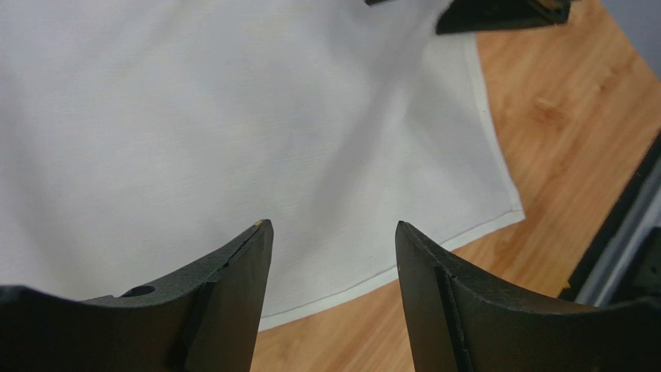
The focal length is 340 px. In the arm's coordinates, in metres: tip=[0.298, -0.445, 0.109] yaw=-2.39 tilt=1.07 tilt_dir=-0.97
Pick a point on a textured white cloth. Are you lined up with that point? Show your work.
Textured white cloth: pixel (205, 115)
Going straight down, the gripper lands at: (298, 237)
Error right in the image ~ -0.069 m
Error up in the image ~ 0.080 m
Image right, in the arm's axes = (cos(yaw), sin(yaw)) = (cos(-2.39), sin(-2.39)) = (-0.731, -0.683)
Image up, in the arm's axes = (-sin(yaw), cos(yaw)) = (0.683, -0.731)
Move = error right * image right + error up * image up = -0.069 * (-0.731, -0.683) + 0.080 * (0.683, -0.731) = (0.105, -0.011) m
Target = tip + move = (0.298, -0.445) + (0.105, -0.011) = (0.403, -0.456) m
Distance to move = sqrt(0.105**2 + (-0.011)**2) = 0.106 m
Lined up (within 0.02 m)? 0.106 >= 0.02, so no
